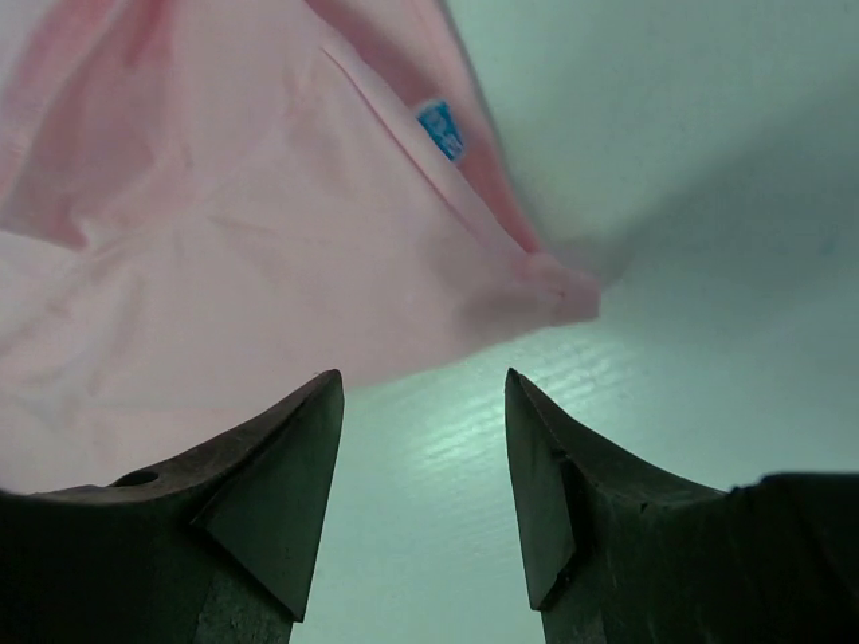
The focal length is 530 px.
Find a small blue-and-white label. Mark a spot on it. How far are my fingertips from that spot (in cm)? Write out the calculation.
Where the fingertips would meet: at (421, 384), depth ≈ 14.9 cm
Small blue-and-white label: at (434, 114), depth ≈ 18.5 cm
Forward = object depth - fingertip depth = 18.5 - 14.9 = 3.6 cm
Right of the fingertips ≈ 0.3 cm
Down from the fingertips ≈ -9.0 cm
Distance = √(forward² + right² + down²) = √(3.6² + 0.3² + (-9.0)²) = 9.7 cm
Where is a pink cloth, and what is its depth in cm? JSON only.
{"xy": [234, 208], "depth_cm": 23.1}
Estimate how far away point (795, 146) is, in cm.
15.1
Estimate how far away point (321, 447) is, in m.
0.12
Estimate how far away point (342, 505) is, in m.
0.26
